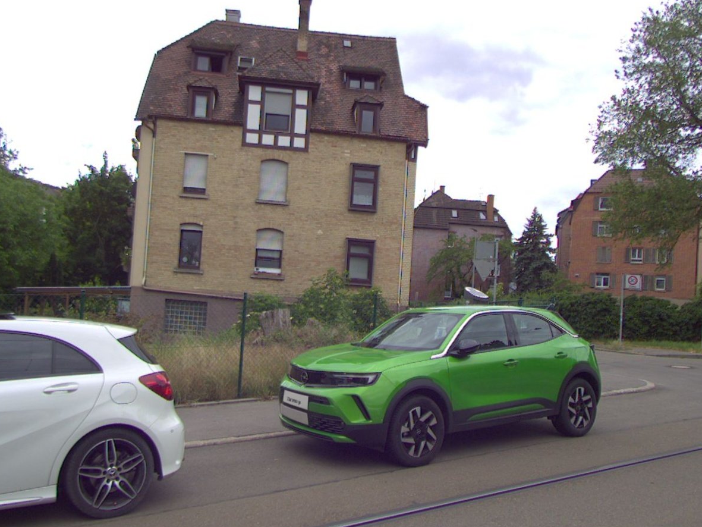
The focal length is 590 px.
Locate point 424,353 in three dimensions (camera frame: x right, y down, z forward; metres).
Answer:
(0.74, 0.88, 5.99)

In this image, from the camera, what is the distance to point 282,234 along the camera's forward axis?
25531 millimetres

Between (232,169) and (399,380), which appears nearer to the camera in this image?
(399,380)

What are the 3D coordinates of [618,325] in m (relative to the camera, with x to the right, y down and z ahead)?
(13.58, 3.04, 30.88)

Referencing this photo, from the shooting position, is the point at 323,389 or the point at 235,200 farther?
the point at 235,200

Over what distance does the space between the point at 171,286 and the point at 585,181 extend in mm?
62569

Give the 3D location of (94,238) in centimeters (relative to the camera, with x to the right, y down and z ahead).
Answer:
(-2568, -246, 5706)

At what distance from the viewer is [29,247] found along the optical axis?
138 feet

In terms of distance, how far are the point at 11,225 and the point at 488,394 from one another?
43.3 m

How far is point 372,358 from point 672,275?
7426 centimetres

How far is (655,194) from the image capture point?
1278 inches

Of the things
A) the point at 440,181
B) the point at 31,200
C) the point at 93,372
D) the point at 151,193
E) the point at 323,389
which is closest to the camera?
the point at 93,372

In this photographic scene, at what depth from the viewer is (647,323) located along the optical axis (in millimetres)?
30244

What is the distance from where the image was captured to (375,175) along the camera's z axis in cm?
2624

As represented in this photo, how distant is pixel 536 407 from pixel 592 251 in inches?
2813

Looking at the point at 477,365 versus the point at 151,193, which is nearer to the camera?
the point at 477,365

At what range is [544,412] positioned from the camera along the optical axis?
7.09 m

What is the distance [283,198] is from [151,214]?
5720 millimetres

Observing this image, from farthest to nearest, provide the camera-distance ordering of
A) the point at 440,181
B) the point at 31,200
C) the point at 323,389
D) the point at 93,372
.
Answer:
the point at 440,181 > the point at 31,200 > the point at 323,389 > the point at 93,372

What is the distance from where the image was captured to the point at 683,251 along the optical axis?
230 ft

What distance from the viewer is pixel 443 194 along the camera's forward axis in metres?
77.9

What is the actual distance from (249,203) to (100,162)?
32.6m

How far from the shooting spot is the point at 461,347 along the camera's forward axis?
20.2 feet
